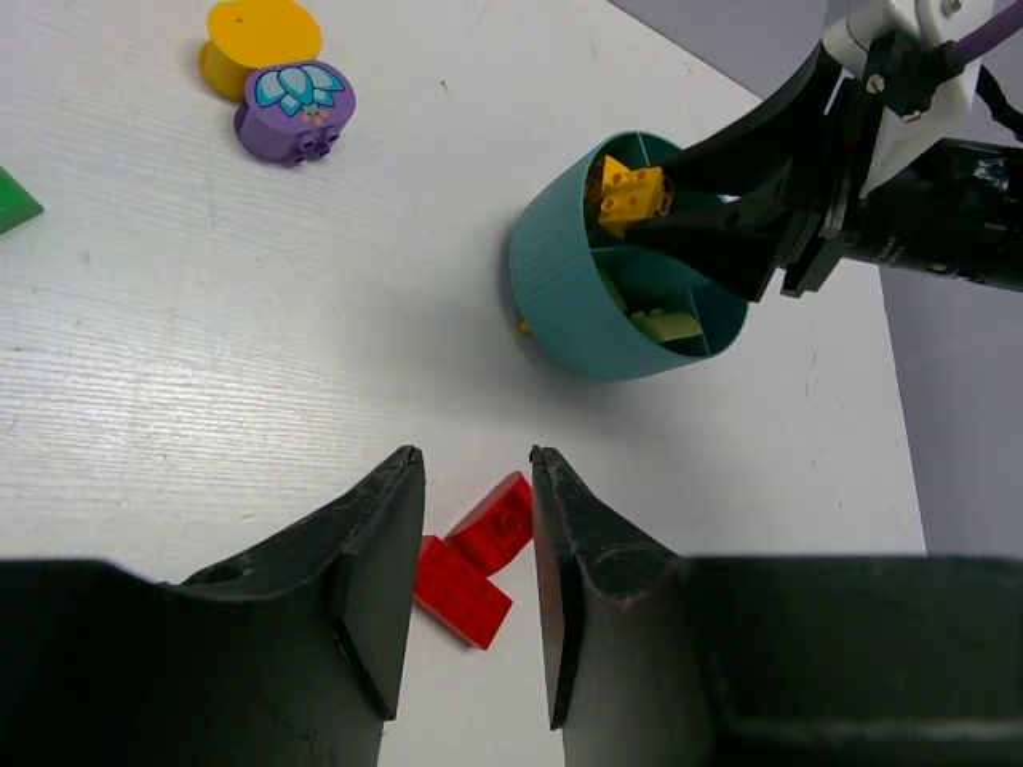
Does the purple two-by-four brick at (x=296, y=107) span more than 0.03 m in width?
1) No
2) Yes
2
how far and which way, in camera directions (left/right, up/down, forward/back), is the purple two-by-four brick at (x=296, y=107) from the yellow block at (x=253, y=32)?
1) right 0.022 m, down 0.039 m, forward 0.003 m
2) left 0.022 m, down 0.039 m, forward 0.003 m
3) left 0.022 m, up 0.039 m, forward 0.003 m
4) right 0.022 m, up 0.039 m, forward 0.003 m
1
